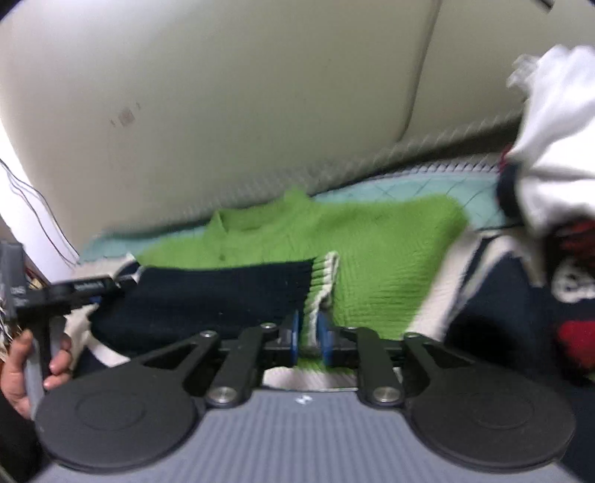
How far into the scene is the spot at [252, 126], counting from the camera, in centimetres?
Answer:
29.1 centimetres.
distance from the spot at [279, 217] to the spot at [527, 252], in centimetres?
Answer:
21.9 centimetres.
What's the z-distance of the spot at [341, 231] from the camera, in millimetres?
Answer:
215 millimetres.
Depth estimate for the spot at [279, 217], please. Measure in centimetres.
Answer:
27.2 centimetres.
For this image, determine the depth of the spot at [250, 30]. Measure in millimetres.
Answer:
210 millimetres.
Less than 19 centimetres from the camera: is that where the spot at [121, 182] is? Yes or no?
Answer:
No.
